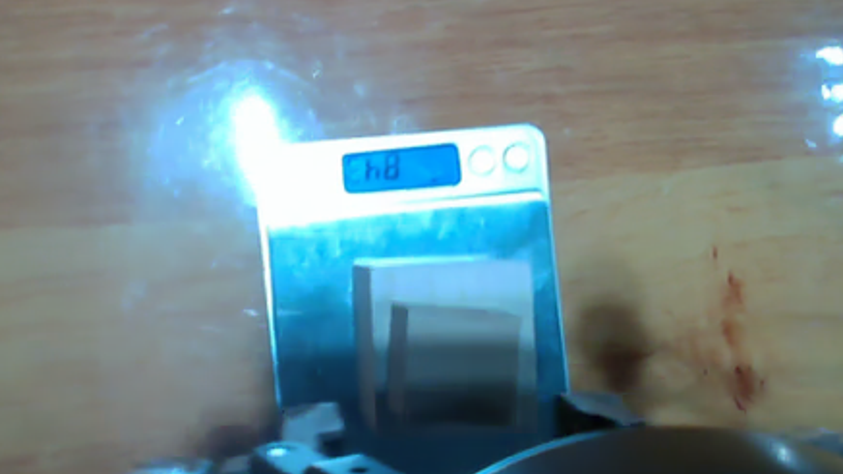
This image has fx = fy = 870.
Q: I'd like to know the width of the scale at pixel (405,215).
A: About 4.1 in.
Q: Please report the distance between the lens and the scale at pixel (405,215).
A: About 12.4 in.
